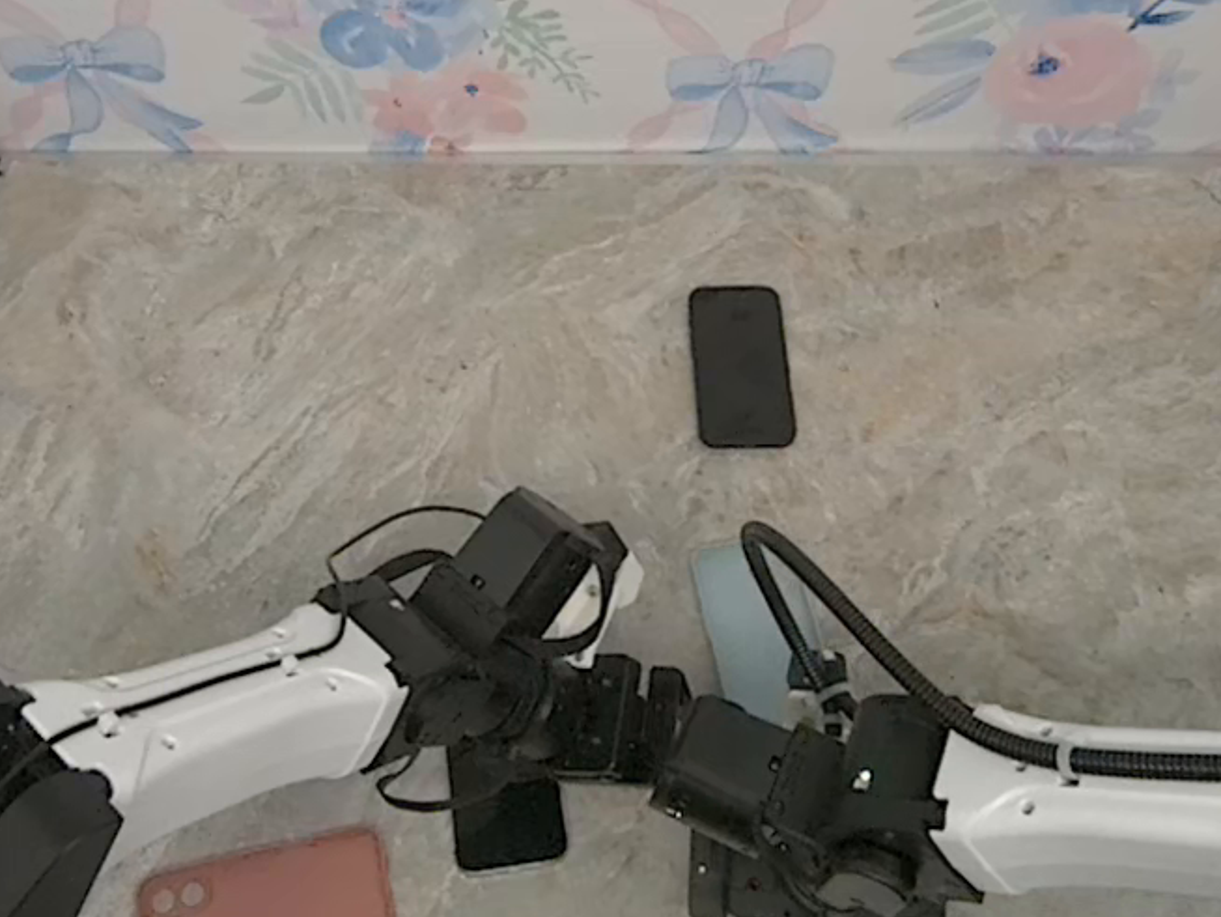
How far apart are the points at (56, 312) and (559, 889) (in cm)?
60.8
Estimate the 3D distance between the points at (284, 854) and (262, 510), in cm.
24.9
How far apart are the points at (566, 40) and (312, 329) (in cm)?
32.3
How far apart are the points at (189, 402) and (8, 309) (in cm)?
18.9
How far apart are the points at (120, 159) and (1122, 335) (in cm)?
86.3
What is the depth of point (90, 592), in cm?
97.4
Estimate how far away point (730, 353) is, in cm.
110.7
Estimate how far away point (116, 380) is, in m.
1.091
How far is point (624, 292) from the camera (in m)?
1.146
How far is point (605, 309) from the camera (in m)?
1.137
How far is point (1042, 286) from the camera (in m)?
1.157
